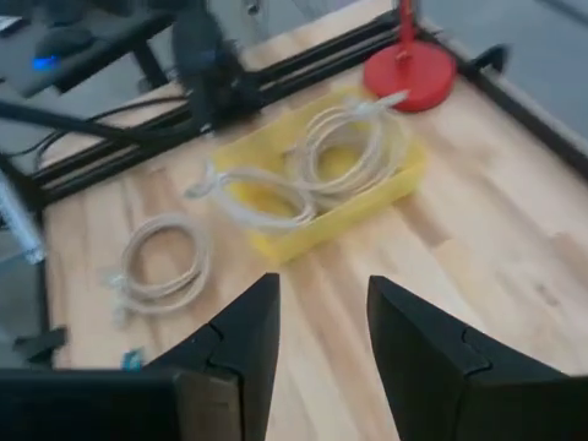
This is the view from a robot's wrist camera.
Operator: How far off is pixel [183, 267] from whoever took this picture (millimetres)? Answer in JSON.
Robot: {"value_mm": 556}
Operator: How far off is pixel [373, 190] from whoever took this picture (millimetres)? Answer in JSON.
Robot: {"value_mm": 508}
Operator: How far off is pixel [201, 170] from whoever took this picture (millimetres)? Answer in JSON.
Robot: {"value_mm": 654}
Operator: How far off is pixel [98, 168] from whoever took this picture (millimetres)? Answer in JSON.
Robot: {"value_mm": 678}
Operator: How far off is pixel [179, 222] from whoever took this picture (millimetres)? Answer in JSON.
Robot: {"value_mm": 579}
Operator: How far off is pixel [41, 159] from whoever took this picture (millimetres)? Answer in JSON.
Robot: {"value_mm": 708}
